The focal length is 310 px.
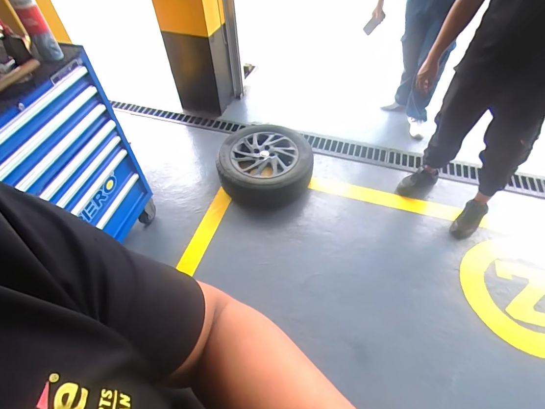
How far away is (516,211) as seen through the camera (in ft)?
5.72

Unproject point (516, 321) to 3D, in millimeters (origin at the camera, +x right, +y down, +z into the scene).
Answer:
(1109, 534, 1417)

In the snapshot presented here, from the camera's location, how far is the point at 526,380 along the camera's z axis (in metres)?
1.21

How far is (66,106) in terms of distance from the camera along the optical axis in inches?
48.76

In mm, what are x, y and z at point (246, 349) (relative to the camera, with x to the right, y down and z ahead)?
(-23, 128, 274)

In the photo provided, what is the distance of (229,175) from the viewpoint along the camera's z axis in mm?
1757

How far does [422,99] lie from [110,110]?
6.349 feet

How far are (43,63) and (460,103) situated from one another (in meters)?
1.66

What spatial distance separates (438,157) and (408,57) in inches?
35.50

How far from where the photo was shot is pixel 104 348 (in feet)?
0.60

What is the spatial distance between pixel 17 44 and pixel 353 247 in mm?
1594

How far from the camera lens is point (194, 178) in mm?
2038

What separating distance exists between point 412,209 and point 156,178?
5.325ft

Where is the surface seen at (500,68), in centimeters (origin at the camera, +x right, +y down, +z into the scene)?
(92.0, -54.8, 125.6)

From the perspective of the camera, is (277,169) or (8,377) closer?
(8,377)

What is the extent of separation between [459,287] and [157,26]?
8.595 feet

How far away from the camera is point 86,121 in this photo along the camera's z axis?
129.8 cm

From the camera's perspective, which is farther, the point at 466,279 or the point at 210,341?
the point at 466,279

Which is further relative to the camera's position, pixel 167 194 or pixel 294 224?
pixel 167 194

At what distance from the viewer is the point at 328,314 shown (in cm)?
140.3

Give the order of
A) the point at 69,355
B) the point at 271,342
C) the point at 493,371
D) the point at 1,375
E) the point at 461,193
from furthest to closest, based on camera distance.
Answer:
the point at 461,193 > the point at 493,371 > the point at 271,342 > the point at 69,355 > the point at 1,375

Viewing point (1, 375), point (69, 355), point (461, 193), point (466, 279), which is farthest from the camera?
point (461, 193)

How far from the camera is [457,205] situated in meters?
1.80
